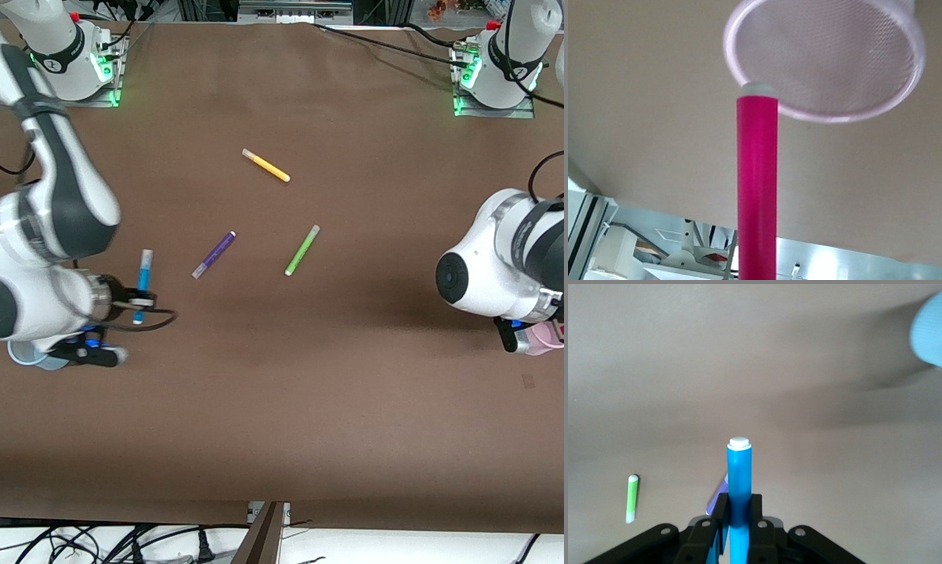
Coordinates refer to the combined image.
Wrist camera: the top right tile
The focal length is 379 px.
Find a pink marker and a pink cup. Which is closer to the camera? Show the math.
Pink marker: at (757, 247), depth ~ 13.6 cm
Pink cup: at (826, 47), depth ~ 21.6 cm
Comparison: 13.6 < 21.6
Closer: pink marker
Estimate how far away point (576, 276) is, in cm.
82.1
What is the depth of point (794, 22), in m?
0.212
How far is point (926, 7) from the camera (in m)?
0.241
